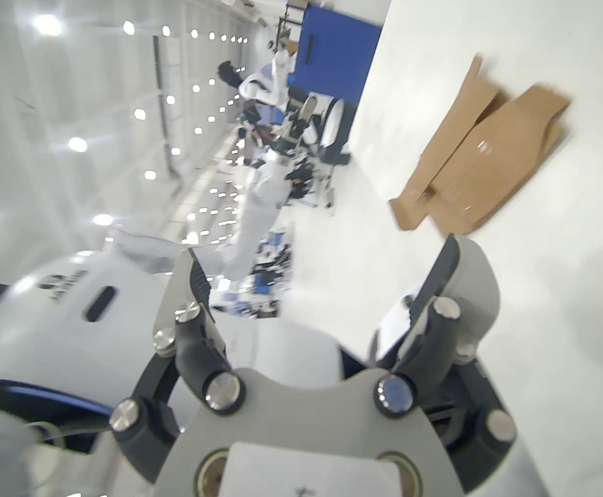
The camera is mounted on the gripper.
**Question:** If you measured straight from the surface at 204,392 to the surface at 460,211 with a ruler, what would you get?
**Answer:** I get 311 millimeters.

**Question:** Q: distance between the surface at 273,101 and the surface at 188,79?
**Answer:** ~4787 millimeters

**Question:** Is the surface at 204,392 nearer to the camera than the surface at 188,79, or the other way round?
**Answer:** The surface at 204,392 is in front.

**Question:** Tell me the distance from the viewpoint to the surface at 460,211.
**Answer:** Close to 270 millimeters.

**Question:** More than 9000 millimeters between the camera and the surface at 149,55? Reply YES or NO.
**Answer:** NO

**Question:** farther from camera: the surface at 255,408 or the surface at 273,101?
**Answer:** Probably the surface at 273,101.

